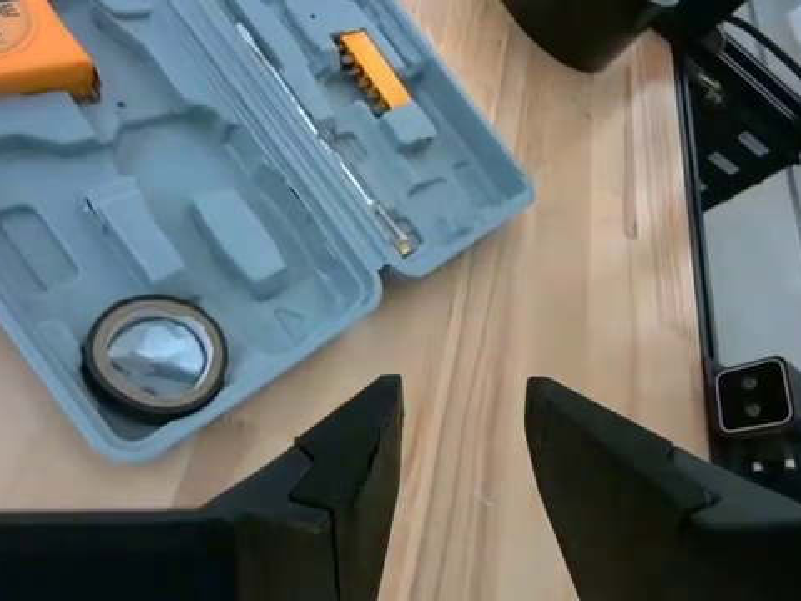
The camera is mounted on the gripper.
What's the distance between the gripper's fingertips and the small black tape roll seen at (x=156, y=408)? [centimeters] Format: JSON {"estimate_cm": 11.9}
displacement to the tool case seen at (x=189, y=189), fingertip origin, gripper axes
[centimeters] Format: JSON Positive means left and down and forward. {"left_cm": 10.7, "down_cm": -2.5, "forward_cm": 12.7}
